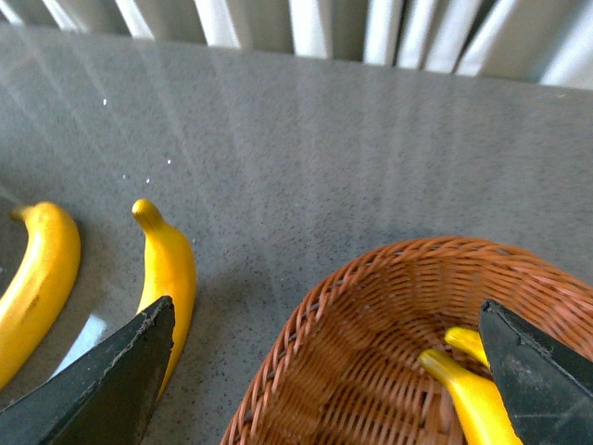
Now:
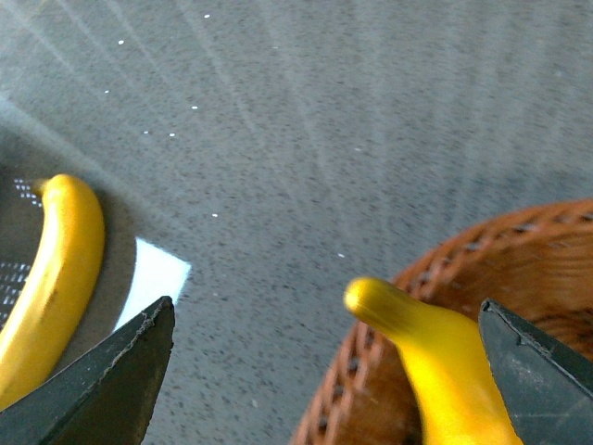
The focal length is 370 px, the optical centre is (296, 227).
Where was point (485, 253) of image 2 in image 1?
[376, 268]
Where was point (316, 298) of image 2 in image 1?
[262, 310]
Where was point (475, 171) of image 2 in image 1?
[377, 226]
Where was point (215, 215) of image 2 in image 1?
hidden
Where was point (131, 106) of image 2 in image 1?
[111, 154]
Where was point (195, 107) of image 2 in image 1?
[169, 161]
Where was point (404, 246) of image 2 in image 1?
[327, 273]
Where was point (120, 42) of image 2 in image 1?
[104, 101]
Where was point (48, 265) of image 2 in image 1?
[33, 275]
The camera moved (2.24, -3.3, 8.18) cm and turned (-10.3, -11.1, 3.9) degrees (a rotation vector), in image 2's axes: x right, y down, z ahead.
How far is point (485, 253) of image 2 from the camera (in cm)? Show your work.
In image 1: (376, 268)
Lens distortion: small
With the camera's turn undone = (376, 268) rotated by (10.3, 11.1, -3.9) degrees = (456, 193)
Disparity in y = 193 - 253 = -60 px
Pixels from centre = 193 - 227 = -34 px
Depth = (focal length × move down - pixels from centre × move ahead) / disparity = (370 × (-3.3) - (-34) × 8.18) / (-60) = (-1221 - (-278.12)) / (-60) = -942.88 / (-60) = 15.7 cm
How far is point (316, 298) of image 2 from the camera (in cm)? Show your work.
In image 1: (262, 310)
Lens distortion: small
With the camera's turn undone = (262, 310) rotated by (10.3, 11.1, -3.9) degrees = (337, 242)
Disparity in y = 242 - 298 = -56 px
Pixels from centre = 242 - 227 = 15 px
Depth = (focal length × move down - pixels from centre × move ahead) / disparity = (370 × (-3.3) - 15 × 8.18) / (-56) = (-1221 - 122.7) / (-56) = -1343.7 / (-56) = 24.0 cm
